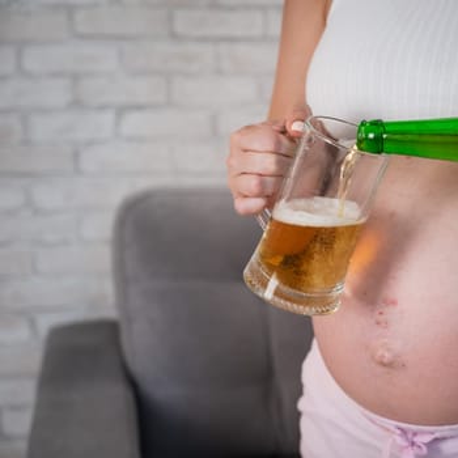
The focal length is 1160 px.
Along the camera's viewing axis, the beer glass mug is 0.836 m out.
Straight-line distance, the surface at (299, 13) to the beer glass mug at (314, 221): 0.369 m.
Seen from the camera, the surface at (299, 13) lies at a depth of 1.141 m.
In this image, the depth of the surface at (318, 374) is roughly 1.063 m.
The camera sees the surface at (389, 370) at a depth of 0.975 m.
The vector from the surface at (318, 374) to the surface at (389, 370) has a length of 0.109 m.
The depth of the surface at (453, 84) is 0.964 m.
